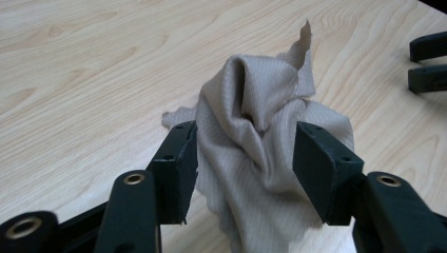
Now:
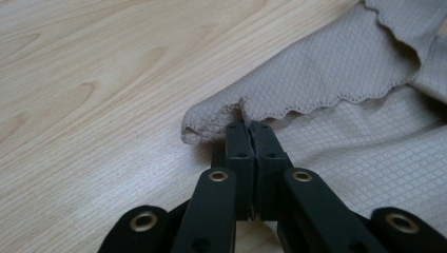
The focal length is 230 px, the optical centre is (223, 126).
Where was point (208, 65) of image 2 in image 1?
[71, 104]
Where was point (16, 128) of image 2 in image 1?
out of view
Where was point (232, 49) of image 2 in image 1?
[97, 89]
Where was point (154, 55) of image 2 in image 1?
[21, 95]
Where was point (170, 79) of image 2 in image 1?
[32, 116]
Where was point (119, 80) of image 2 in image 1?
out of view
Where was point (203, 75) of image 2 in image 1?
[66, 112]
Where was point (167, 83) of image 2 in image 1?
[28, 120]
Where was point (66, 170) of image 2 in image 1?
out of view
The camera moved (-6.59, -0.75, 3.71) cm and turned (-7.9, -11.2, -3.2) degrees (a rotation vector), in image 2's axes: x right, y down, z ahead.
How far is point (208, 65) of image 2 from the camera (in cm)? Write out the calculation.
Same point in image 1: (71, 104)
Lens distortion: small
With the camera's turn undone = (71, 104) rotated by (7.9, 11.2, 3.2) degrees = (128, 68)
Parallax in x = 128 − 208 = -80 px
Pixels from centre = 128 − 223 = -95 px
Depth = (focal length × move right − pixels from centre × move ahead) ÷ parallax = (230 × (-6.59) − (-95) × 3.71) ÷ (-80) = (-1515.7 − (-352.45)) ÷ (-80) = -1163.25 ÷ (-80) = 14.5 cm
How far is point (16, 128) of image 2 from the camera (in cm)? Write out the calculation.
Same point in image 1: out of view, so can't triangulate
Depth by eye ≈ 13.0 cm
